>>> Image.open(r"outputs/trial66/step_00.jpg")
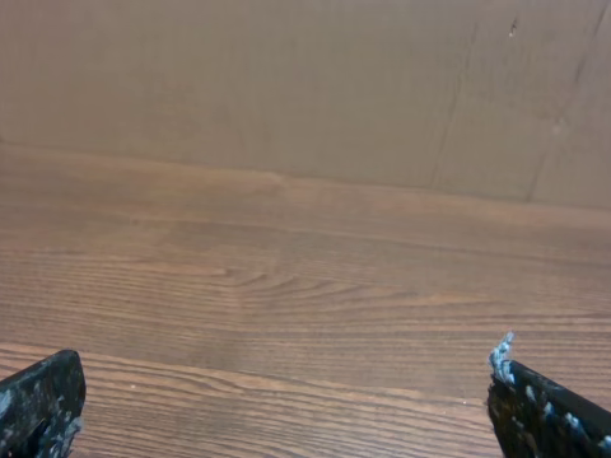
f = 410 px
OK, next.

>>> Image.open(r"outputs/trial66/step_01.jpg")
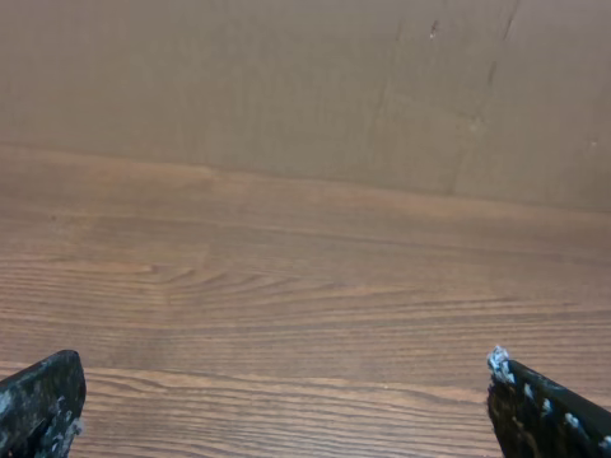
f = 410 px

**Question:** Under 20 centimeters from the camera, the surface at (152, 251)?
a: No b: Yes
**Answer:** a

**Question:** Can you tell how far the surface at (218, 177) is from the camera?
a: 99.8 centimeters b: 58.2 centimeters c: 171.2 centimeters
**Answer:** b

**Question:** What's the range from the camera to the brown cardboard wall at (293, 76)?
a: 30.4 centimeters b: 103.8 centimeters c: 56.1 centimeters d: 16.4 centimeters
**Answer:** c

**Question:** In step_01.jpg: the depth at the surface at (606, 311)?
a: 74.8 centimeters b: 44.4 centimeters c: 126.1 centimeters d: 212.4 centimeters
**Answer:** b

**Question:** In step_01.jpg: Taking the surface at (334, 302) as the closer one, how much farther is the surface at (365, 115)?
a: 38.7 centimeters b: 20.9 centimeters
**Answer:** b

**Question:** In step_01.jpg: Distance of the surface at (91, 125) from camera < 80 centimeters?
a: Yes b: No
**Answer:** a

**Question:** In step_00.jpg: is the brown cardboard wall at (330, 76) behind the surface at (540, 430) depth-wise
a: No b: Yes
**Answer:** b

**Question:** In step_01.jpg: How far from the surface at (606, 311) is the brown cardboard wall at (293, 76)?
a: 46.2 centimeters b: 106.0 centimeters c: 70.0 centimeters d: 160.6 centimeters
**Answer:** a

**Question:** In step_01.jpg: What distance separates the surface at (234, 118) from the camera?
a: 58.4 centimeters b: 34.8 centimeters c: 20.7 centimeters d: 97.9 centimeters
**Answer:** a

